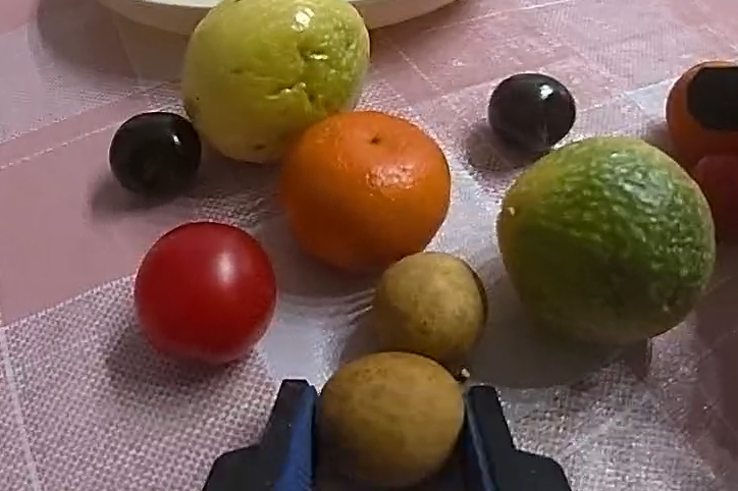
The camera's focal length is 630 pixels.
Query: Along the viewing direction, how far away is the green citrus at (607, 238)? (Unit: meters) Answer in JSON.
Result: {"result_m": 0.137}
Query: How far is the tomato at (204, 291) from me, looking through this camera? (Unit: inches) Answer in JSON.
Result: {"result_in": 5.5}
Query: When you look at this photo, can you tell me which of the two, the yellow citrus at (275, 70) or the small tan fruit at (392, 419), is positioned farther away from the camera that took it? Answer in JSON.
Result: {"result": "yellow citrus"}
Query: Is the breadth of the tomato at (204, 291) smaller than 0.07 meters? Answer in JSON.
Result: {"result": true}
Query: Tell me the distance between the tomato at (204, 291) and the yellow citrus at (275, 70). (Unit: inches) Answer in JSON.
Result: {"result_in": 2.6}
